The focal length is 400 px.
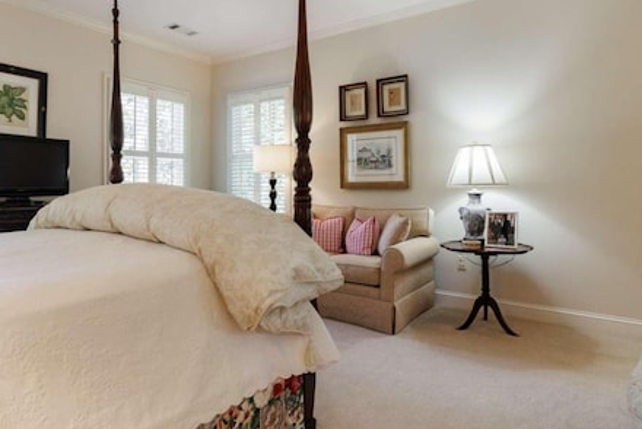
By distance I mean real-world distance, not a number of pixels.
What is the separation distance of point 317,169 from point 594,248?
262 cm

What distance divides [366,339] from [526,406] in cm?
113

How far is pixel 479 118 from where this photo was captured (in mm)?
3544

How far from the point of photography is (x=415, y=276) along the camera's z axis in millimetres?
3406

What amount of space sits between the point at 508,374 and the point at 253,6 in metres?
3.60

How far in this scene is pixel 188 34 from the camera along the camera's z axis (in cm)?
435

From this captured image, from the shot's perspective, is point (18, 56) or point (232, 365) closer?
point (232, 365)

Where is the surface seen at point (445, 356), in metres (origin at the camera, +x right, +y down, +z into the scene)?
(0.81, 0.92, 2.73)

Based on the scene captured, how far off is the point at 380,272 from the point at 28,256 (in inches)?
92.3

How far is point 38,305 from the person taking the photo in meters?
0.93

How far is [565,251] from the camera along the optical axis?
10.7 ft

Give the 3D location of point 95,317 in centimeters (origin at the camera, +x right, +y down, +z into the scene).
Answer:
(-58, 26, 102)

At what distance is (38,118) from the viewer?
11.7ft

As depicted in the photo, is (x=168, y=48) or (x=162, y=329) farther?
(x=168, y=48)

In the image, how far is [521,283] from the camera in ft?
11.4

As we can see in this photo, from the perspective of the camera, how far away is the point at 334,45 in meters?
4.25

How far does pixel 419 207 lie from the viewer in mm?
3833

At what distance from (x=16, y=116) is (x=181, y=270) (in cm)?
329

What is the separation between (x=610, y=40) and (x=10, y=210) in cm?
477

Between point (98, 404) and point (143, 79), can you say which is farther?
point (143, 79)

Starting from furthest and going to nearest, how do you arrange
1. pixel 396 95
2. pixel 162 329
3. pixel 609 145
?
pixel 396 95 → pixel 609 145 → pixel 162 329

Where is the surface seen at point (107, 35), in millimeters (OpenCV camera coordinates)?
(-2254, -1883, 4026)

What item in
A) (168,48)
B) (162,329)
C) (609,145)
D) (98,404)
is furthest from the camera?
(168,48)
